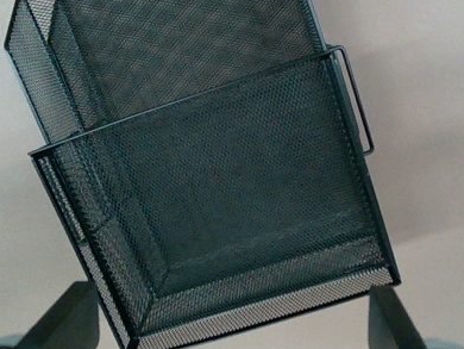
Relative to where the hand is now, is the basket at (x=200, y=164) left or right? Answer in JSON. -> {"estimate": "left"}
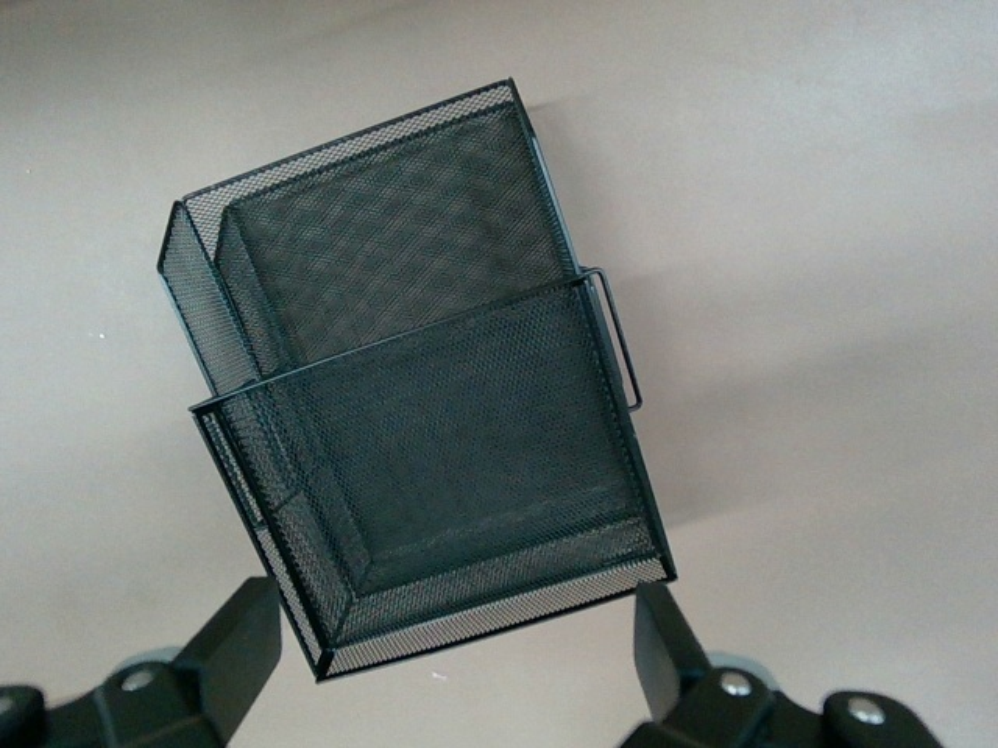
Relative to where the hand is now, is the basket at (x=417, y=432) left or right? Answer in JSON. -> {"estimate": "left"}
